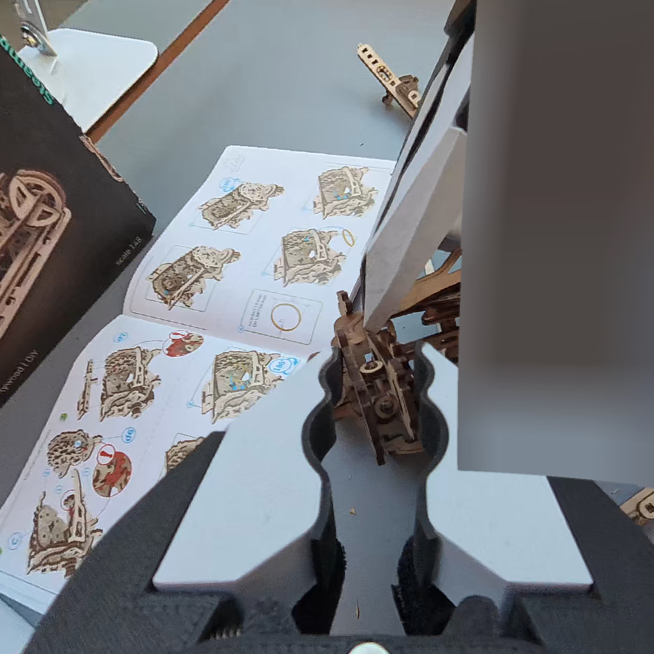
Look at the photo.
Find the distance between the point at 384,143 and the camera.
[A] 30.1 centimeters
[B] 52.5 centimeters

[A] 30.1 centimeters

